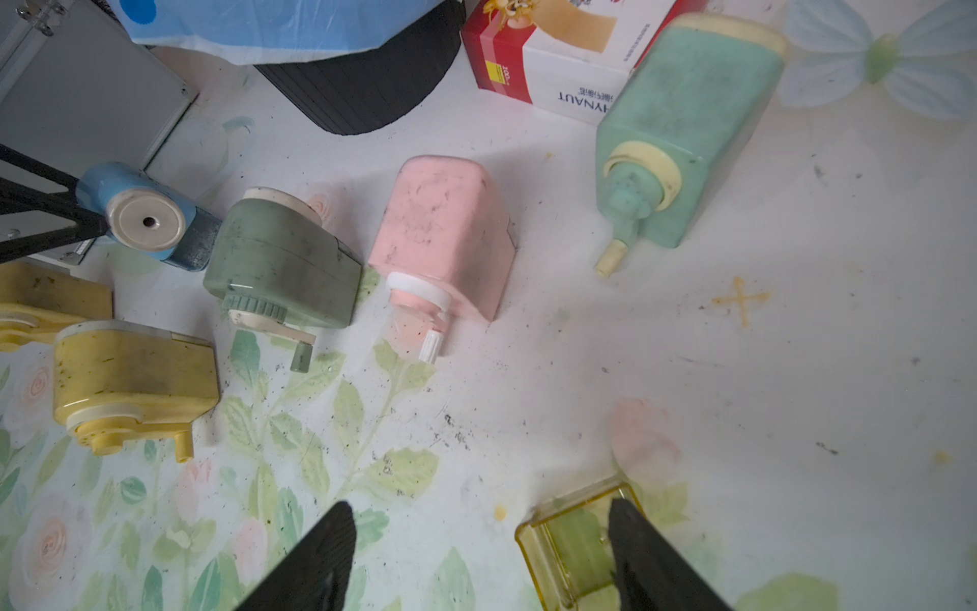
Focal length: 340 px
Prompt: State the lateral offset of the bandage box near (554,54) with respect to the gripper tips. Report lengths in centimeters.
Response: It's 4.5 centimeters right.

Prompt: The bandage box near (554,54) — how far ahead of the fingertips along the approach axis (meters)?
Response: 0.196 meters along the approach axis.

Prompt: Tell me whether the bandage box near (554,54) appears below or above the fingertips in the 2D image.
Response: The bandage box near (554,54) appears above the fingertips in the 2D image.

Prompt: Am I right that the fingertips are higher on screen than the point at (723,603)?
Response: Yes.

